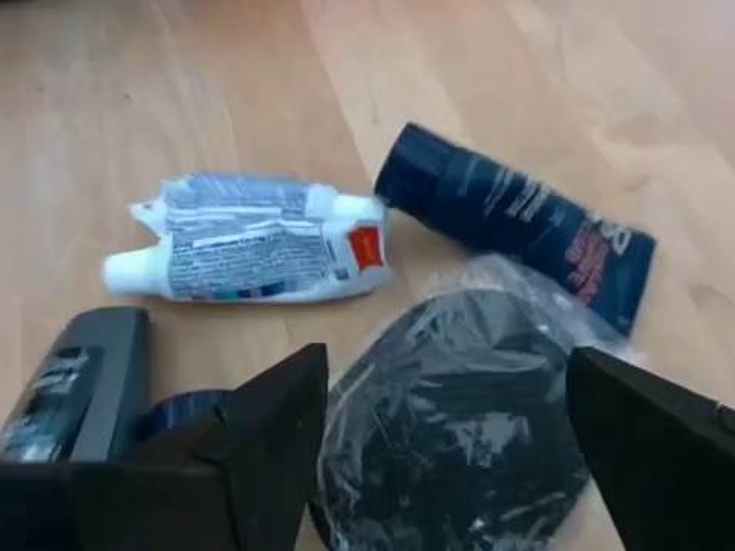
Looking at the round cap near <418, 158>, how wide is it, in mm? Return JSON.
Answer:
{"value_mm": 19}
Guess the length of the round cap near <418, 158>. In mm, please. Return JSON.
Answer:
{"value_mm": 28}
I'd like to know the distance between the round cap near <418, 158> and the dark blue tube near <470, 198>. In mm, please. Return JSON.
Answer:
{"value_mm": 22}
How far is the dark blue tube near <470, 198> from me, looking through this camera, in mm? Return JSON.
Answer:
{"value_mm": 162}
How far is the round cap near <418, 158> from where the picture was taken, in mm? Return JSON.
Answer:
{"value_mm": 164}
